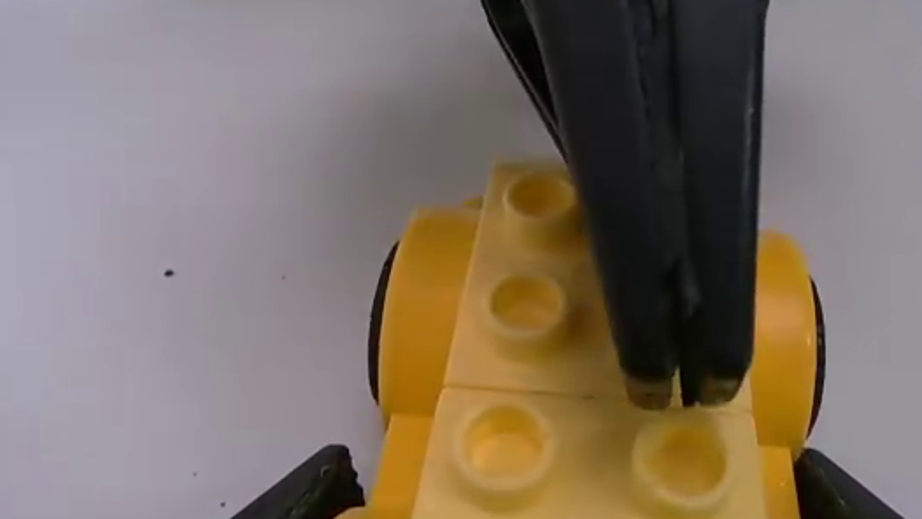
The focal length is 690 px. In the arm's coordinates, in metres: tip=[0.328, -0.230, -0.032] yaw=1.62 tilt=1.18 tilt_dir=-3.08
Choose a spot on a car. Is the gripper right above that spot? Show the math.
Car: at (584, 453)
Spot straight below the gripper: (563, 488)
Error right in the picture ≈ 0.004 m
Error up in the picture ≈ -0.010 m (measured in the arm's xy plane; from this camera angle, the point appears above the landing spot)
Picture right, in the arm's axes = (cos(yaw), sin(yaw)) = (cos(1.62), sin(1.62)) = (-0.049, 0.999)
Picture up, in the arm's axes = (-sin(yaw), cos(yaw)) = (-0.999, -0.049)
Move = error right × picture right + error up × picture up = 0.004 × (-0.049, 0.999) + (-0.010) × (-0.999, -0.049) = (0.010, 0.004) m
Target = tip + move = (0.328, -0.230) + (0.010, 0.004) = (0.338, -0.226) m
Distance to move = √(0.010² + 0.004²) = 0.011 m
Lined up (within 0.02 m)? 0.011 < 0.02, so yes
